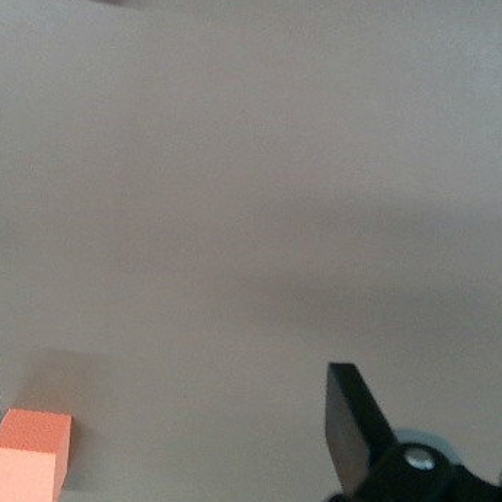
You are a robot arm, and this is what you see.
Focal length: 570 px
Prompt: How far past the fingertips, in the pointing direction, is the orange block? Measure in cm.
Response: Close to 29.3 cm.

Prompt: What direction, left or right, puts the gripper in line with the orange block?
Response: For the orange block, it's left.

